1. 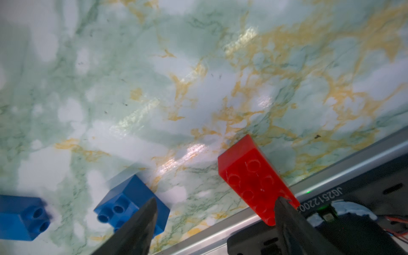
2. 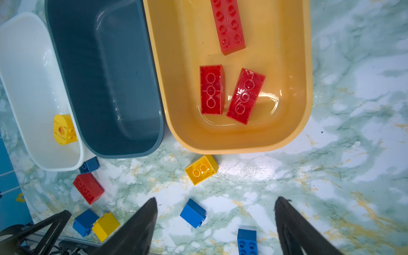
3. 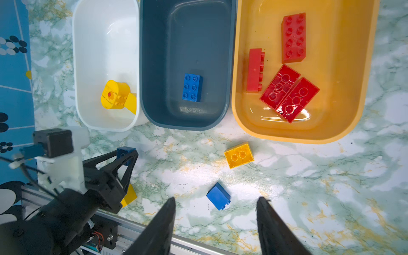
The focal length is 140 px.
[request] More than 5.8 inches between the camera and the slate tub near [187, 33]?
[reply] yes
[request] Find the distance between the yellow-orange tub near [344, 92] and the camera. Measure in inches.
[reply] 8.1
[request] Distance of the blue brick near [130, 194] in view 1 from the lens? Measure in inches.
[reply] 4.3
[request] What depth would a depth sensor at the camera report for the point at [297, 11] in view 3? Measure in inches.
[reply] 9.4
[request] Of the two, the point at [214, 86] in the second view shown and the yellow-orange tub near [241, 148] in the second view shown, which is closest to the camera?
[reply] yellow-orange tub near [241, 148] in the second view shown
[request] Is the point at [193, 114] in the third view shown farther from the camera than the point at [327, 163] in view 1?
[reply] yes
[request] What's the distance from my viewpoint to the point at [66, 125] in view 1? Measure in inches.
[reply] 4.2
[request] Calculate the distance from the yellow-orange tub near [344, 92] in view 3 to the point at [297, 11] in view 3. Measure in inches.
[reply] 5.8
